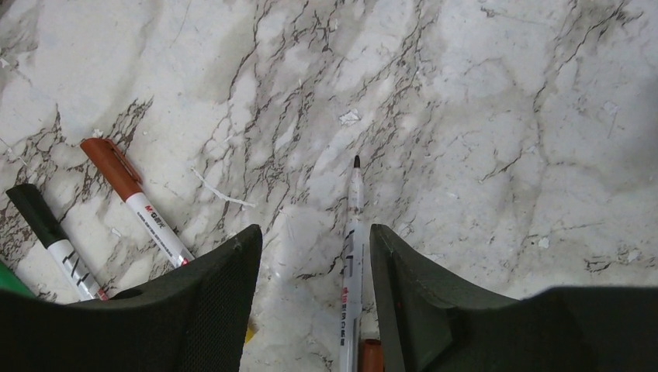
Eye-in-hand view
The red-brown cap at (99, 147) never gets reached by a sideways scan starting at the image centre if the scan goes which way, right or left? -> right
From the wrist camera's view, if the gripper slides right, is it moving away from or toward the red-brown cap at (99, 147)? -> away from
